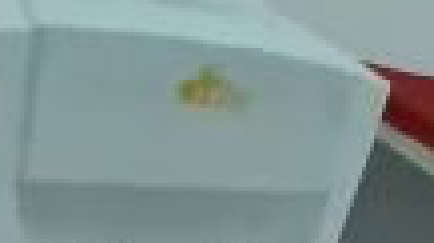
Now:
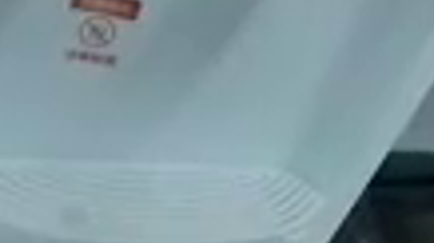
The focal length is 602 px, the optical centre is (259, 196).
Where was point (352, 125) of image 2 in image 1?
out of view
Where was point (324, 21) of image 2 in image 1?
out of view
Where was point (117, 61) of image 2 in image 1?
out of view
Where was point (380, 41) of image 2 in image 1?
out of view
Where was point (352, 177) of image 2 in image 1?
out of view
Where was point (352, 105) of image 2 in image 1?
out of view
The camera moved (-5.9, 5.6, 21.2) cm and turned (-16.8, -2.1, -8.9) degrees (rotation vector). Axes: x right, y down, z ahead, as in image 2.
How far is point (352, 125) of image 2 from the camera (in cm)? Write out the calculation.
In image 1: out of view, so can't triangulate
Depth ≈ 37.4 cm
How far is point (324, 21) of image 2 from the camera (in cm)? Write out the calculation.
In image 1: out of view, so can't triangulate
Depth ≈ 32.7 cm
